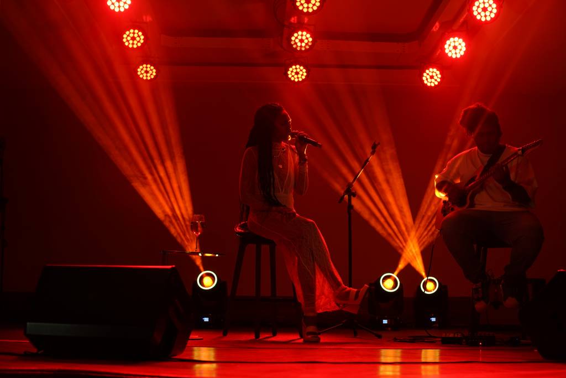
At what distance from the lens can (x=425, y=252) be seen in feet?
18.4

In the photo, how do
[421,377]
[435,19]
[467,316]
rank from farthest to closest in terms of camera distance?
[467,316], [435,19], [421,377]

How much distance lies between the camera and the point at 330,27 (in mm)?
4859

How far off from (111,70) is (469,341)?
406cm

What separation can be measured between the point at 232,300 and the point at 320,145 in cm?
109

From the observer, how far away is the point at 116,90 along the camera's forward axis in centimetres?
570

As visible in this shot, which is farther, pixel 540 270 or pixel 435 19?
pixel 540 270

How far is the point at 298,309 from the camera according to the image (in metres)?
3.35

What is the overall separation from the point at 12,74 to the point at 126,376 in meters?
4.64

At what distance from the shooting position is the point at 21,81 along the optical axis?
559 centimetres

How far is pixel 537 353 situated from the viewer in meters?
2.57

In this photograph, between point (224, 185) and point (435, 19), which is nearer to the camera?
point (435, 19)

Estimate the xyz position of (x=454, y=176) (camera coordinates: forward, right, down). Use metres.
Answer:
(3.29, 0.96, -0.07)

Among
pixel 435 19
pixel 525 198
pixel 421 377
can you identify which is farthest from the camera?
pixel 435 19

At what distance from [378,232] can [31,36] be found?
137 inches

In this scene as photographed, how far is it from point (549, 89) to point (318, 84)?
223 centimetres

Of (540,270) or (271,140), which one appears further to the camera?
(540,270)

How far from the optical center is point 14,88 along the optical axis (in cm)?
578

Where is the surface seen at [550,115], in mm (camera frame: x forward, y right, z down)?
(5867, 2680, -737)

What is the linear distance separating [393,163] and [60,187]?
3.27 meters

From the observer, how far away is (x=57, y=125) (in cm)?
575

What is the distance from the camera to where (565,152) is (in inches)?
228

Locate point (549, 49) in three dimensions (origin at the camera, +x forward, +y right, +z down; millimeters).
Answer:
(4754, 2163, -1132)
